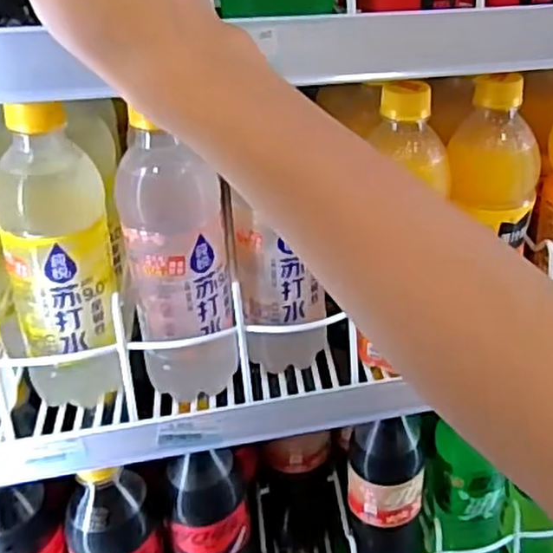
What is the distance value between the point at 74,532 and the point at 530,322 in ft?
1.311

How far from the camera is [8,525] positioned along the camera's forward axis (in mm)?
519

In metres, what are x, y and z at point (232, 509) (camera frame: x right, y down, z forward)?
(-0.029, 0.173, 0.546)

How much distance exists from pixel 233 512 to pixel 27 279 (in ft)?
0.784

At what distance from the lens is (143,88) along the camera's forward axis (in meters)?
0.264

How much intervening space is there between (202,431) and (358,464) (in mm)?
157

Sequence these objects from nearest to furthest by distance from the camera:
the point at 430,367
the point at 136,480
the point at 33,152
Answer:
the point at 430,367, the point at 33,152, the point at 136,480

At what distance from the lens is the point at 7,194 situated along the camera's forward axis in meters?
0.417

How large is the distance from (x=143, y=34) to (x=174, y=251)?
179mm

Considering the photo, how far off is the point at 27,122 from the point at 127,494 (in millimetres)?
269

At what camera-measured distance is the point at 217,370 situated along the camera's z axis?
49.8 cm

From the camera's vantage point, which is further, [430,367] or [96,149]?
[96,149]

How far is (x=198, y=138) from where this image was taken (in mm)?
268

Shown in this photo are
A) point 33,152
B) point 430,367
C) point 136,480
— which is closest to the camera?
point 430,367

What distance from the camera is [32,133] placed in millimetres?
402

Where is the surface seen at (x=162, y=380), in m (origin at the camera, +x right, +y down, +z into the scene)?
(-0.074, 0.069, 0.489)

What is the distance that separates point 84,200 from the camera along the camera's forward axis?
1.418ft

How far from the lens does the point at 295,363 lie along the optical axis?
504 mm

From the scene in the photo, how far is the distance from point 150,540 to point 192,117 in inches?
14.86

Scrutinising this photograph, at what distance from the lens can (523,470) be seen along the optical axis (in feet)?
0.822

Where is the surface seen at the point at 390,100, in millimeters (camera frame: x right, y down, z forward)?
(69, -106, 397)

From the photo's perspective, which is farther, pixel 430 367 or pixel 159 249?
pixel 159 249

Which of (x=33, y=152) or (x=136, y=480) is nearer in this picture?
(x=33, y=152)
